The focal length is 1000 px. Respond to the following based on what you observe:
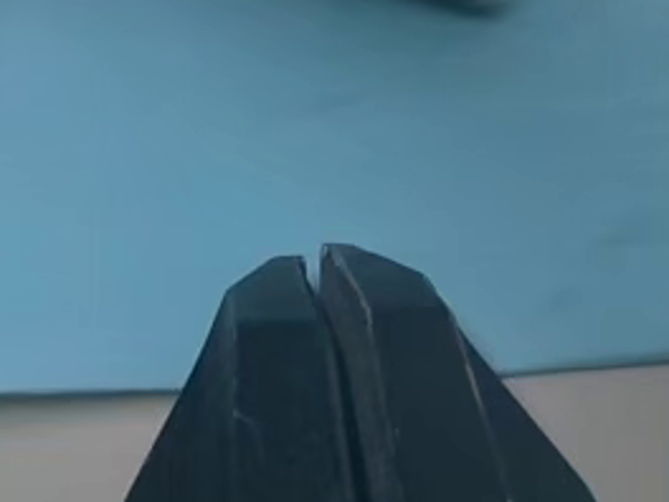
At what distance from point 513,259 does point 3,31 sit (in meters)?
0.077

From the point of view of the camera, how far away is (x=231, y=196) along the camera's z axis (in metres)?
0.113

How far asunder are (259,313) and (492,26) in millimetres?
55

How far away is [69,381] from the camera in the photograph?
105 mm

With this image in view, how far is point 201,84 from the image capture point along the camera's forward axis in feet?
0.400

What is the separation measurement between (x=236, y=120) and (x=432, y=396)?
0.181 feet

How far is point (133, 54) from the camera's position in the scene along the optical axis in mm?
127

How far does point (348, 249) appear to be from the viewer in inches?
3.88

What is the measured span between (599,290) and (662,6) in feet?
0.122

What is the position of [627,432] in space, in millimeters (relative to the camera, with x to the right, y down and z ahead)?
(26, 16, 93)

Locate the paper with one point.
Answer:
[183, 138]

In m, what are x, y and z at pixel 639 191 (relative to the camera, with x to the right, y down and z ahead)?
(0.031, -0.006, 0.105)

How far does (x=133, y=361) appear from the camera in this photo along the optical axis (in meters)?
0.104

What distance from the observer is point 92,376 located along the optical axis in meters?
0.104

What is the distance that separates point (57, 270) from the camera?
112 millimetres
